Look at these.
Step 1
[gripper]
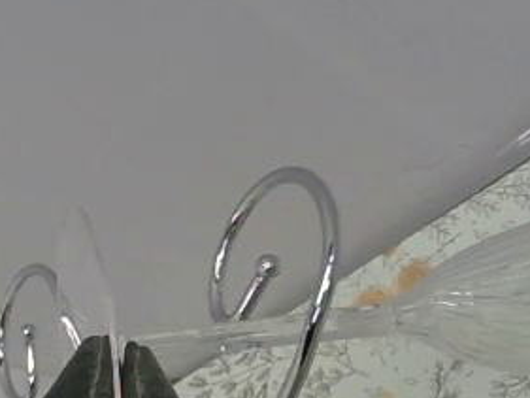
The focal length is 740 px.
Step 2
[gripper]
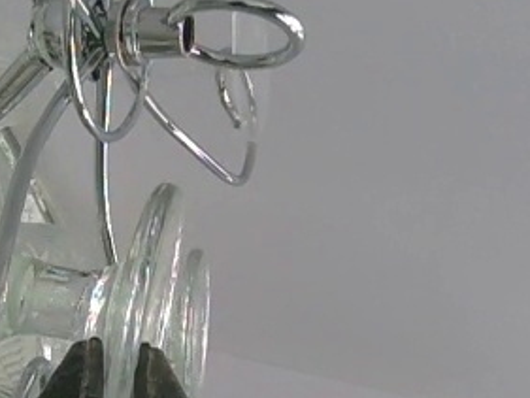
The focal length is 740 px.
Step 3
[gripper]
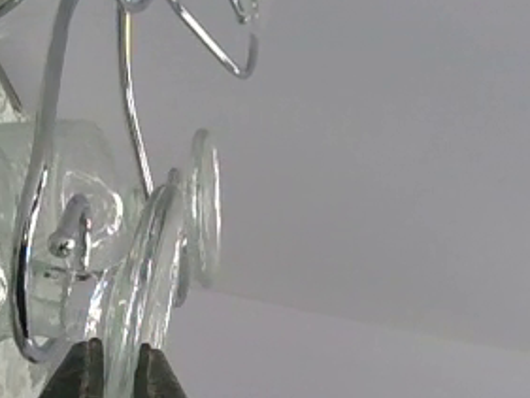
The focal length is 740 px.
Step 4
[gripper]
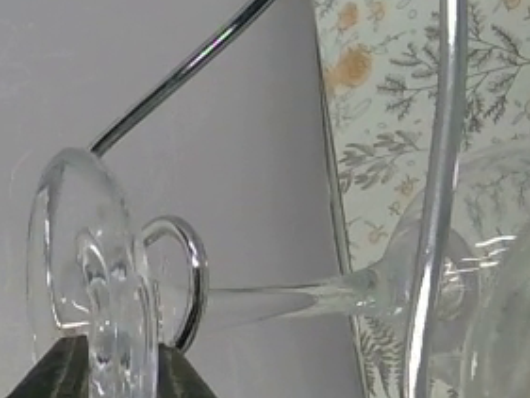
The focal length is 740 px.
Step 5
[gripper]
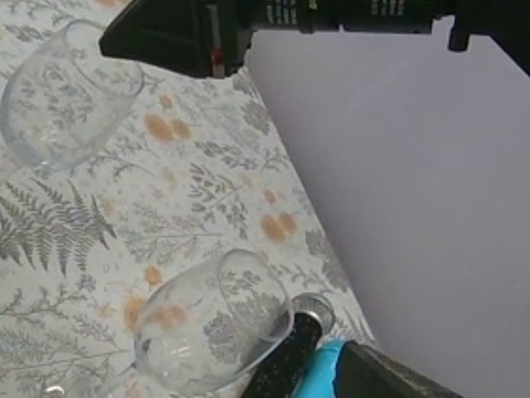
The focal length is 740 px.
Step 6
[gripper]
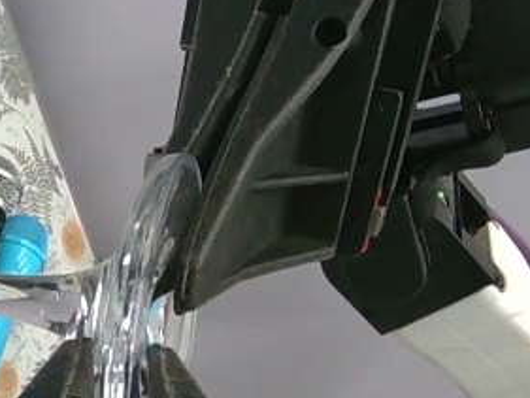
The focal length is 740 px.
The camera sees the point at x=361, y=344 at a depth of 777 millimetres.
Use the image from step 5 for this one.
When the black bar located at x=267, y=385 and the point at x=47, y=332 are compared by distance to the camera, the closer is the point at x=47, y=332.
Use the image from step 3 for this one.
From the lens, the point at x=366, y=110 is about 725 millimetres away.
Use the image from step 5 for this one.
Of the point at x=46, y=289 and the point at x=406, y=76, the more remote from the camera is the point at x=406, y=76.
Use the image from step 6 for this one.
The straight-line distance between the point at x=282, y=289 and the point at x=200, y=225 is 621 millimetres.
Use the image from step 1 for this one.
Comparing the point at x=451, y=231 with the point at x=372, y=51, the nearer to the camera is the point at x=372, y=51.
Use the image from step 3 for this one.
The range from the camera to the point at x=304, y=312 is 1075 millimetres.
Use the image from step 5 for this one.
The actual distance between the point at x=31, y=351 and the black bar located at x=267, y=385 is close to 233 millimetres.
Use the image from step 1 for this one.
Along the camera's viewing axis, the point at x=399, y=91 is 477 millimetres out.
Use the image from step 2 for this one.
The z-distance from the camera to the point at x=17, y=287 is 151 millimetres.
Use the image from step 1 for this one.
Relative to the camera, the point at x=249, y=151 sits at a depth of 485 millimetres.
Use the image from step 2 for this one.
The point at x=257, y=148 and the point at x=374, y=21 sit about 180 millimetres from each other.
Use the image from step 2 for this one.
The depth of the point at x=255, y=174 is 737 millimetres.
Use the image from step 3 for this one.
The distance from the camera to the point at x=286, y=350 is 1037 millimetres.
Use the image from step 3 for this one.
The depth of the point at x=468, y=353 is 1019 millimetres.
